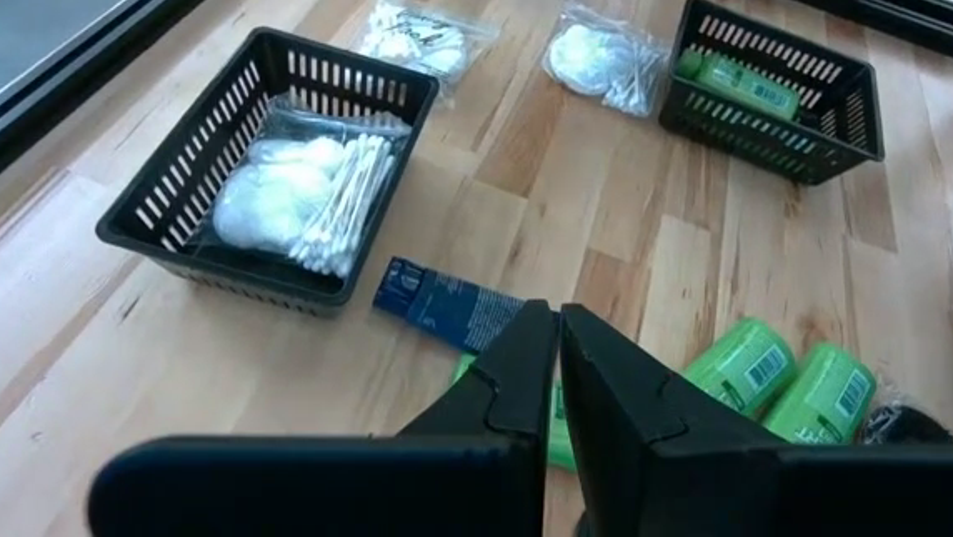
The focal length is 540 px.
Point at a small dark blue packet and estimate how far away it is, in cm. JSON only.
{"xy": [444, 304], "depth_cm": 27.8}
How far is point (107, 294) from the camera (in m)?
0.269
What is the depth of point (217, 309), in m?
0.276
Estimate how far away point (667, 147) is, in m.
0.405
